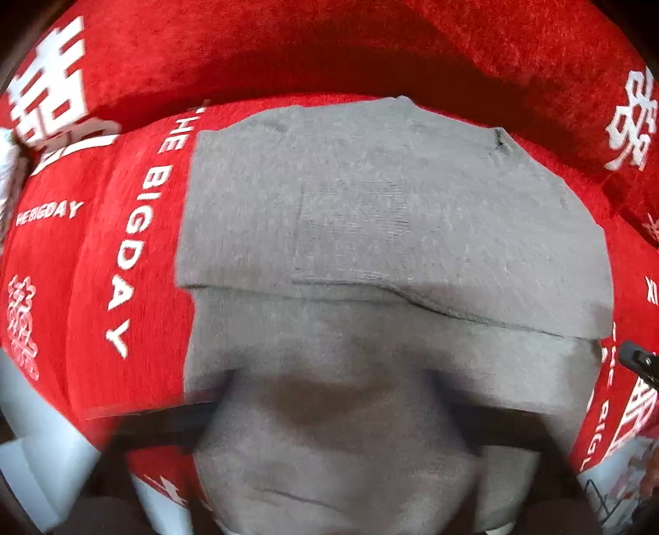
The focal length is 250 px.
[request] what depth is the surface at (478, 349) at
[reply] 6.0 inches
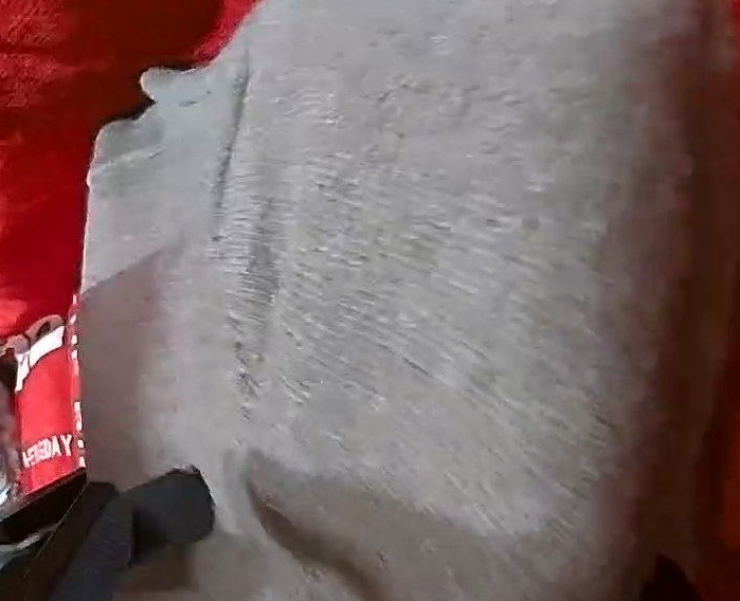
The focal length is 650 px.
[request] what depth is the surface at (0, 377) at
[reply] 36.4 inches
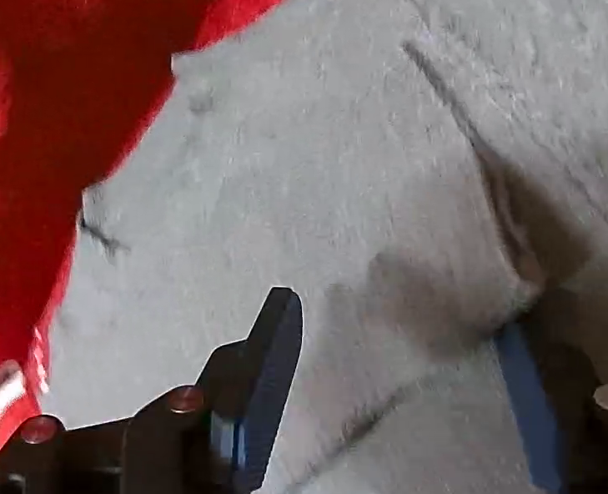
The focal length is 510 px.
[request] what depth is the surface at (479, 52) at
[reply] 5.1 inches
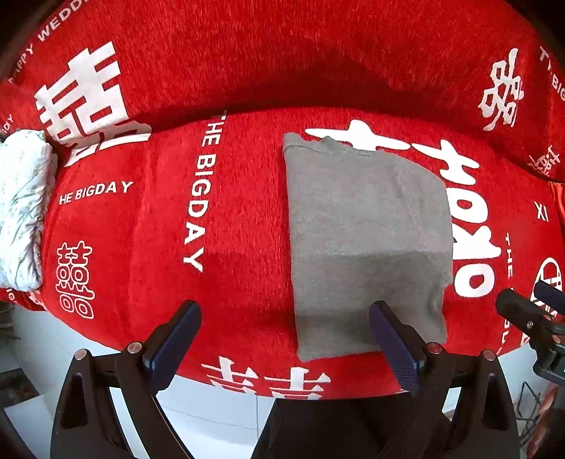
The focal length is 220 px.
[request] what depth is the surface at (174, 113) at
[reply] 13.2 inches
